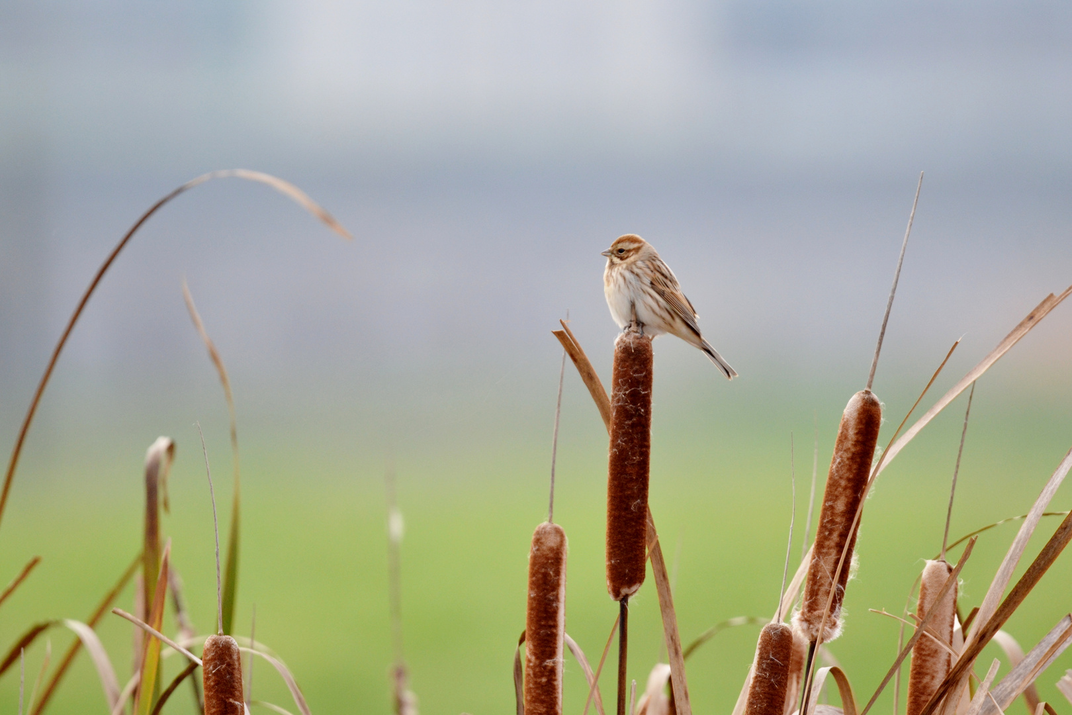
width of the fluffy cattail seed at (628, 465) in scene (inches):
1.2
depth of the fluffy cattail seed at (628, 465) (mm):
907
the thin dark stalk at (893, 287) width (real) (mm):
3
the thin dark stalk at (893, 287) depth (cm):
79.5
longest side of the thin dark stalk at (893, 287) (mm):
161
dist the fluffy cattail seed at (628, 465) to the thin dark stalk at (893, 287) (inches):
9.8
